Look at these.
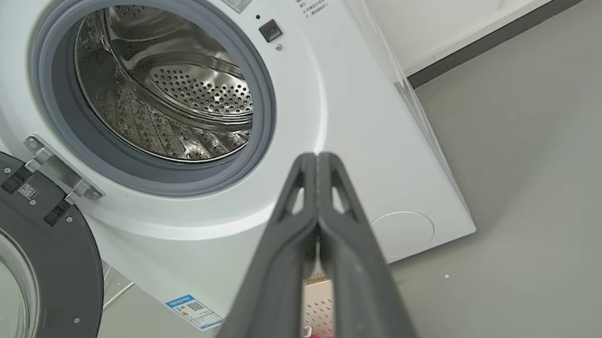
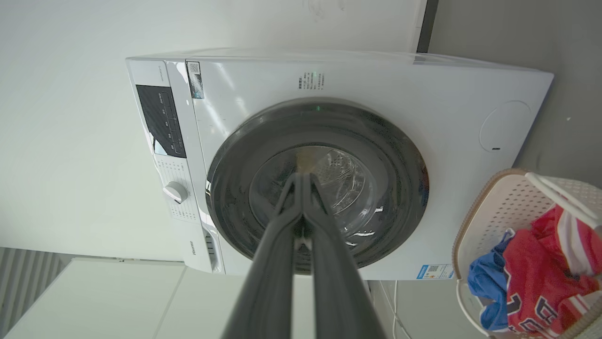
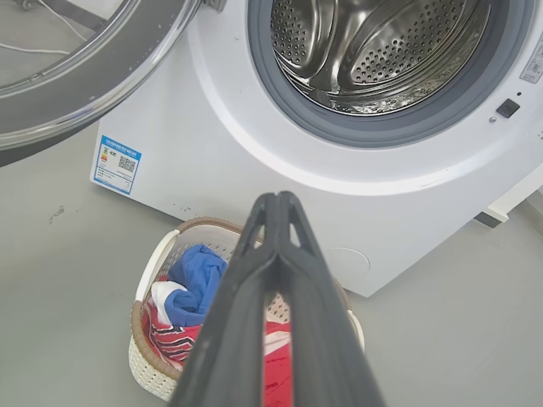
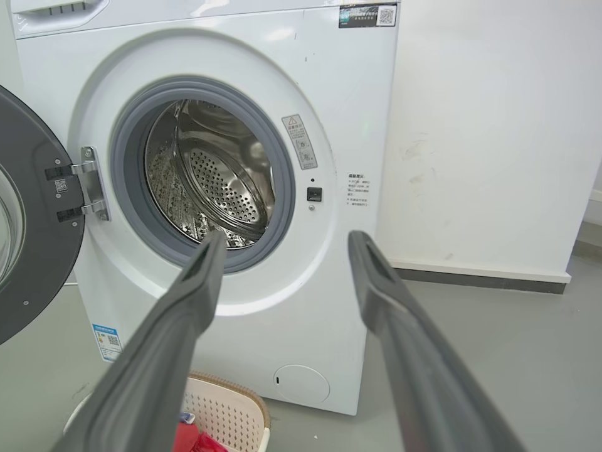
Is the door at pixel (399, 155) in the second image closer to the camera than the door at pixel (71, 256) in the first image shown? Yes.
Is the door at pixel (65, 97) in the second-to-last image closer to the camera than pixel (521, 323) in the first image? Yes.
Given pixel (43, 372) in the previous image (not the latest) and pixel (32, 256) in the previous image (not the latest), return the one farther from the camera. pixel (32, 256) in the previous image (not the latest)
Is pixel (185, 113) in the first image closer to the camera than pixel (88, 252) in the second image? Yes.
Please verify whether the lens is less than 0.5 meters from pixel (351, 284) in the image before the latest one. No.
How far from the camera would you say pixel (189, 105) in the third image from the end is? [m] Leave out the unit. 0.449
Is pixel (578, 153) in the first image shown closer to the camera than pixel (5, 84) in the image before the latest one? No.
